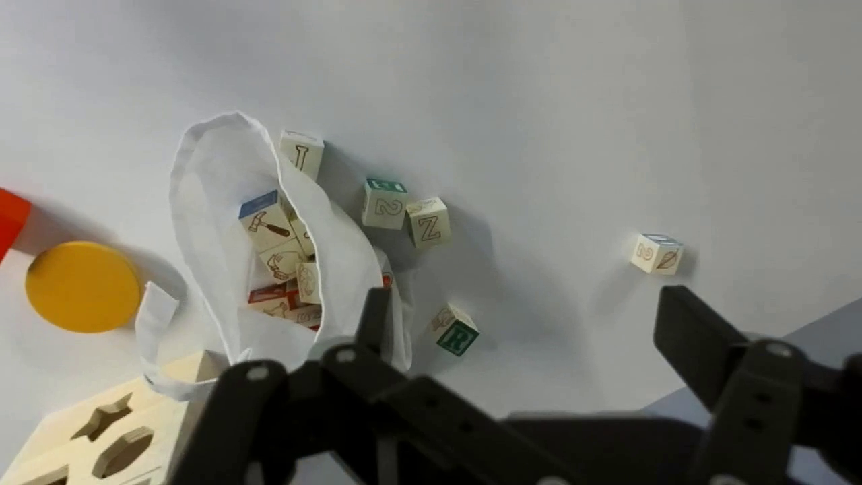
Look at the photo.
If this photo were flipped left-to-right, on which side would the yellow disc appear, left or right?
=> right
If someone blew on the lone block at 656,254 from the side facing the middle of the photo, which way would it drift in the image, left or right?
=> right
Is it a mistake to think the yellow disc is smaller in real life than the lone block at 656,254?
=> yes
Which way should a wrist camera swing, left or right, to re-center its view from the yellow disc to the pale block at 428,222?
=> right
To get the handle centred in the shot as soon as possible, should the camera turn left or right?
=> left
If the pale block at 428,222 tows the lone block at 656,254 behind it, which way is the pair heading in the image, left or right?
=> left
